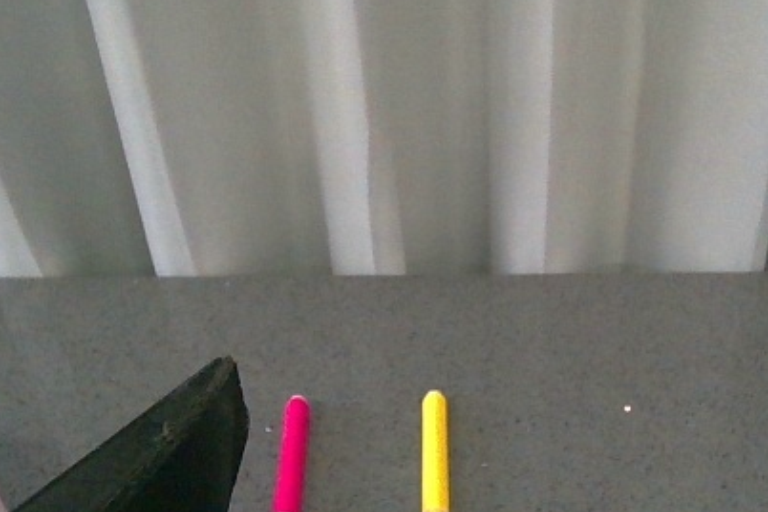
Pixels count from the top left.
Operator: Report the horizontal and vertical correction that brings the gripper in line with the pink pen at 287,484. Measure in centimeters.
Robot: left by 12.1cm, down by 28.4cm
Operator: Estimate how much forward motion is left before the fingertips come level with the pink pen at 287,484. Measure in centimeters.
Robot: 22.4cm
